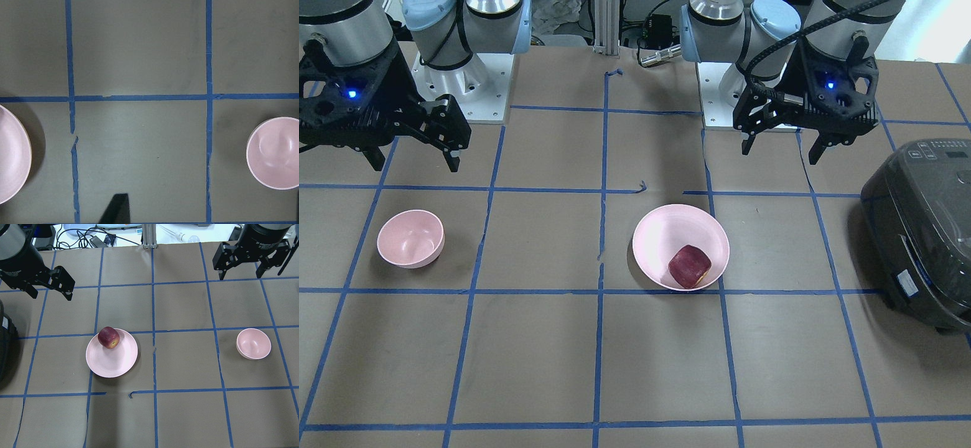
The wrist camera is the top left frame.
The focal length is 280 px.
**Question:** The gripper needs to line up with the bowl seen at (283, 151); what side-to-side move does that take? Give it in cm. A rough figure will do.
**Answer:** Something like 15 centimeters to the right.

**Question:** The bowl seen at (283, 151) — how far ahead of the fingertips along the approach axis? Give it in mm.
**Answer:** Looks like 325 millimeters.

